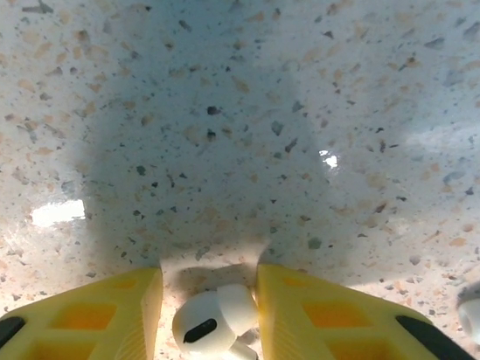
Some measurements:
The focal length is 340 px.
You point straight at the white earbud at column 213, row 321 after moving 0.2 cm right and 0.2 cm down.
